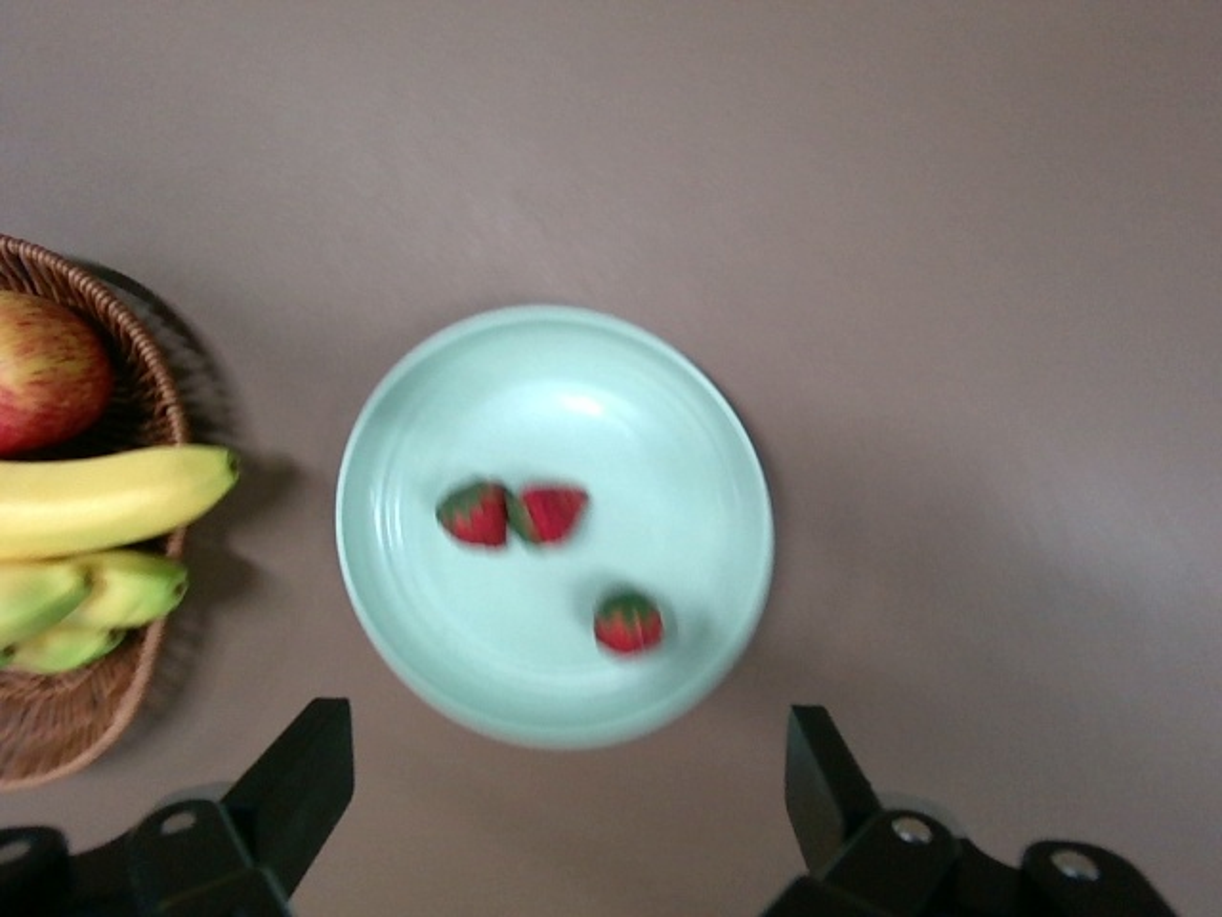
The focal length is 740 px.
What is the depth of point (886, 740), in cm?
35.1
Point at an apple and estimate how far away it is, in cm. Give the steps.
Pixel: (42, 369)
Endpoints: (57, 304), (57, 442)
Size in pixels = 442 − 304 = 138 px
Physical size ≈ 6.1 cm
Distance from the camera = focal length × physical size / size in pixels = 740 × 6.1 / 138 = 32.7 cm
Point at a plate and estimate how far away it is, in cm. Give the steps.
Pixel: (554, 373)
Endpoints: (555, 306), (555, 747)
Size in pixels = 747 − 306 = 441 px
Physical size ≈ 20.1 cm
Distance from the camera = focal length × physical size / size in pixels = 740 × 20.1 / 441 = 33.7 cm
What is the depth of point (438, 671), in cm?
35.4
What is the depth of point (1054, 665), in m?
0.338
